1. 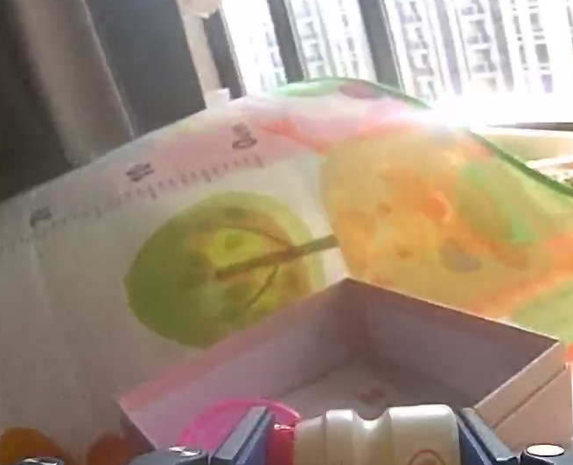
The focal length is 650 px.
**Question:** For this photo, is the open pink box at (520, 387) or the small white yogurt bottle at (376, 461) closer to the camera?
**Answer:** small white yogurt bottle

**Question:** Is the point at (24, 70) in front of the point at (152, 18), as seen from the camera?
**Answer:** yes

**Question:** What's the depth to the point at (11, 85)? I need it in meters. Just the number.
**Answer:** 0.845

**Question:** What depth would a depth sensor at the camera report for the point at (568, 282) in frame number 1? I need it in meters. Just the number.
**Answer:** 0.564

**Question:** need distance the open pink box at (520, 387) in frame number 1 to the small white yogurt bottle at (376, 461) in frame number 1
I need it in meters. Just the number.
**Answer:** 0.209

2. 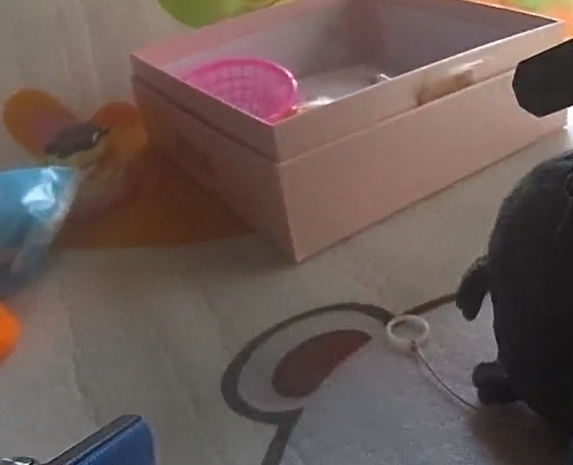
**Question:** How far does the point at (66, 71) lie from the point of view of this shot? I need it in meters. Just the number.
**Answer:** 0.459

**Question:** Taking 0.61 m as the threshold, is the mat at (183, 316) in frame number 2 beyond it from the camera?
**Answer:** no

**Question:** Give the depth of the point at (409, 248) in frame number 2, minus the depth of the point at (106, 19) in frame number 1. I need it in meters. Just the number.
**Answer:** -0.683

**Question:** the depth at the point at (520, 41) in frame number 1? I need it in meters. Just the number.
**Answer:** 2.337

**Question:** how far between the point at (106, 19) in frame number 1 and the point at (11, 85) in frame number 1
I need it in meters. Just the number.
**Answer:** 0.212

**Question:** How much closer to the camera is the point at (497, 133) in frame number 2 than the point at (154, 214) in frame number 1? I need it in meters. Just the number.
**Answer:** 0.200

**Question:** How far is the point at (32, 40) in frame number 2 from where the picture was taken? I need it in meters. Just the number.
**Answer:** 0.456

